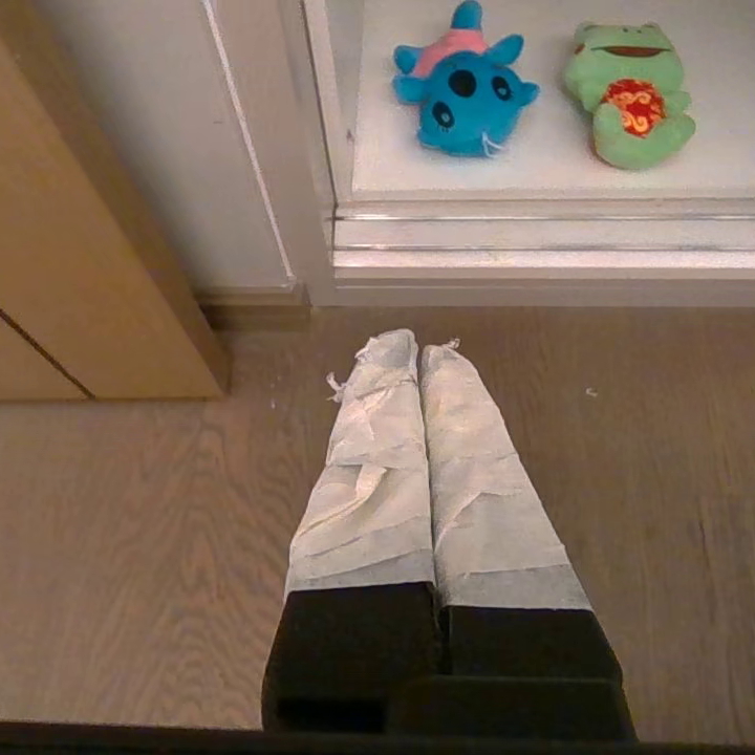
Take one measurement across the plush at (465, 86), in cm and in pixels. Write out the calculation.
Real span ≈ 15.4 cm
Endpoints: (419, 119), (521, 48)
Span in pixels = √((521 − 419)² + (119 − 48)²) = 124 px
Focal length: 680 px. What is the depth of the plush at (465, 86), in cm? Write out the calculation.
Depth = focal length × real span ÷ span in pixels = 680 × 15.4 ÷ 124 = 84.5 cm
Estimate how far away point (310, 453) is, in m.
0.788
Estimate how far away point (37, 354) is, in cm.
70.1
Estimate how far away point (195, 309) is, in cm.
68.8
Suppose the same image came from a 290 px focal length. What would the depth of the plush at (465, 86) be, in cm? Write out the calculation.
Depth = focal length × real span ÷ span in pixels = 290 × 15.4 ÷ 124 = 36.0 cm
